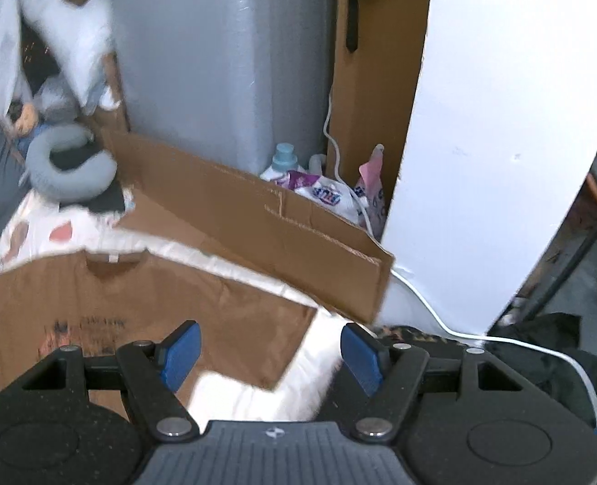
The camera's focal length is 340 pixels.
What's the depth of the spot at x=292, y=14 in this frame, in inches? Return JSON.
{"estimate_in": 23.4}

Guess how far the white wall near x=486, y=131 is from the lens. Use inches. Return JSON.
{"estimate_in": 13.8}

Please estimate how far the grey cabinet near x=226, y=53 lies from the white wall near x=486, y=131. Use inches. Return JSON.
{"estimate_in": 18.6}

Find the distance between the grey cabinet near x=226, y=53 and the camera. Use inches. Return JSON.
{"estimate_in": 22.0}

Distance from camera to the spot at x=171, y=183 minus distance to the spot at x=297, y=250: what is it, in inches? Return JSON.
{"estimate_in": 7.7}

